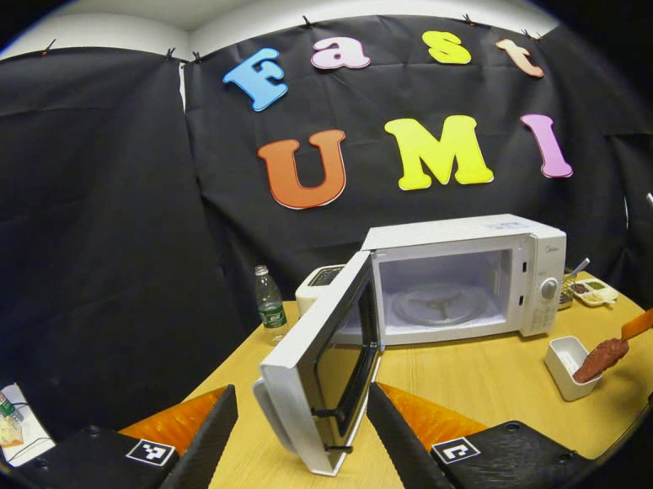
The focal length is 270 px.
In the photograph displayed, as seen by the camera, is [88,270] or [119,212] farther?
[119,212]

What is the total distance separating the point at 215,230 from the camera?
36.75 inches

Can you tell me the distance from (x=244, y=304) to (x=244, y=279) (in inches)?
4.59

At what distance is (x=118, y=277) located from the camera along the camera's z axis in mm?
648

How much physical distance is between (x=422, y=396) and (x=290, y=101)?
1.07 m

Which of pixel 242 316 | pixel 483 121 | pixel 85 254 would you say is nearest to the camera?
pixel 85 254

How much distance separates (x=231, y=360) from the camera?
55.0 centimetres

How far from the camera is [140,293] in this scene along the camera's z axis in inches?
27.54

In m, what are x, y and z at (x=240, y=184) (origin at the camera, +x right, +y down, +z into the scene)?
(-0.306, -0.251, 0.918)

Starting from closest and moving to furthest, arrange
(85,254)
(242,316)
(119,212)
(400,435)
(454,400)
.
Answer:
1. (400,435)
2. (454,400)
3. (85,254)
4. (119,212)
5. (242,316)

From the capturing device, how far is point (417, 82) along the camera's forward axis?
79.4cm

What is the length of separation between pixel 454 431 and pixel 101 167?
1009mm

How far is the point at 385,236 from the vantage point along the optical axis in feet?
1.92

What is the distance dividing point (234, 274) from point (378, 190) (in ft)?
2.08

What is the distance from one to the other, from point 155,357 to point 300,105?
1.14 m

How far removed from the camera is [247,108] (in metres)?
0.89

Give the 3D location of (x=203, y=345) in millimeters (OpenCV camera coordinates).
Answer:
(-453, 417, 852)

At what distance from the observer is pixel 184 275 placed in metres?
0.83

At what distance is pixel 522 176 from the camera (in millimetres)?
776

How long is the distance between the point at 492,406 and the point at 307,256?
77.3 cm

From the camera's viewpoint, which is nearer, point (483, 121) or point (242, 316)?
point (483, 121)

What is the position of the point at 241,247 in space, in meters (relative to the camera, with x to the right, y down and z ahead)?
(-0.316, 0.007, 0.967)

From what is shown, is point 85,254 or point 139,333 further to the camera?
point 139,333
